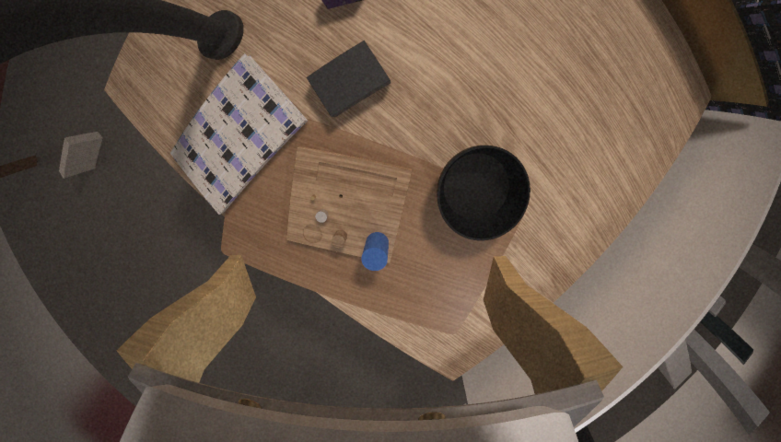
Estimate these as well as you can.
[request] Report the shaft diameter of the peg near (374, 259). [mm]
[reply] 38
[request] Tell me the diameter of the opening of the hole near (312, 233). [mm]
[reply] 34
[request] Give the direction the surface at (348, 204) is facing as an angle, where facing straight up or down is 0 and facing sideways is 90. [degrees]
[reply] 0
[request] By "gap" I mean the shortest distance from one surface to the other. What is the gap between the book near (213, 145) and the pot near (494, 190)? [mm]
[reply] 220
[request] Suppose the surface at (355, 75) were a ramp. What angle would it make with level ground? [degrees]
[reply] 0
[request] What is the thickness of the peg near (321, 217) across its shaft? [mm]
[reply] 19
